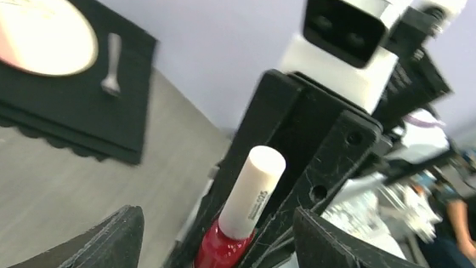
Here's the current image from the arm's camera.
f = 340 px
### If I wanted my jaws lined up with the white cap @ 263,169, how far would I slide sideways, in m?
0.017 m right

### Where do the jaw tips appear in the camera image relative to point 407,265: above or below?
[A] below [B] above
[B] above

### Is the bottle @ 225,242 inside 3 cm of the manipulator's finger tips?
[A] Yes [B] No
[A] Yes

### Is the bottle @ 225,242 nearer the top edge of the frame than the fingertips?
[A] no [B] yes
[A] no

